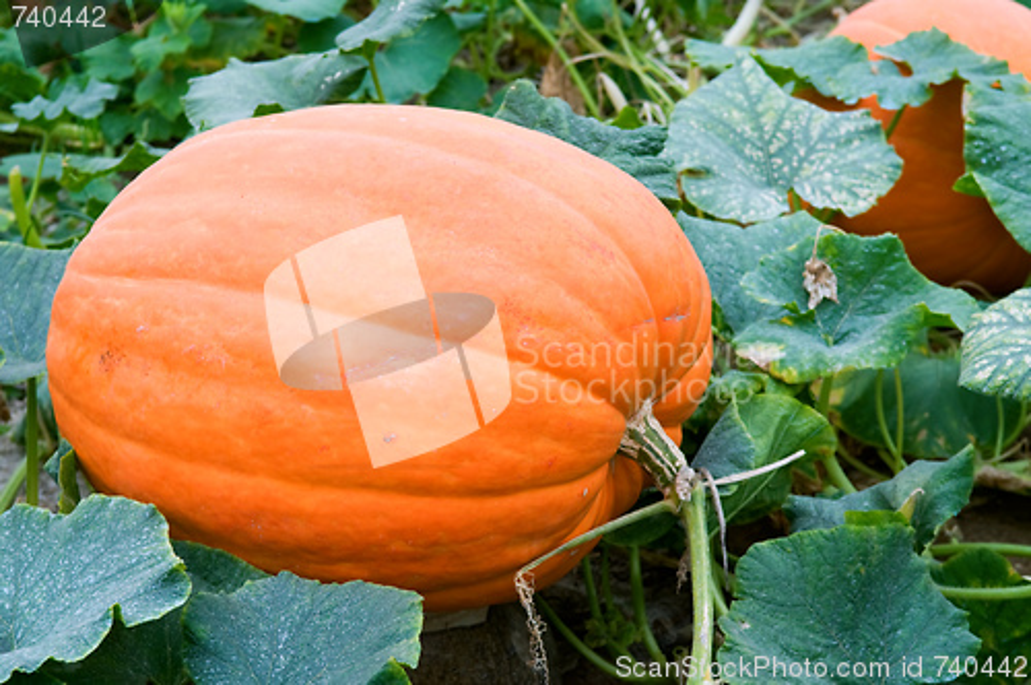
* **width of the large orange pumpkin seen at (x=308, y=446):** 0.44 metres
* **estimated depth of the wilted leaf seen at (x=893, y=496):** 1.20 metres
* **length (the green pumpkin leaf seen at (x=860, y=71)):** 0.31 metres
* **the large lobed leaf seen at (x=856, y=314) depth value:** 1.27 metres
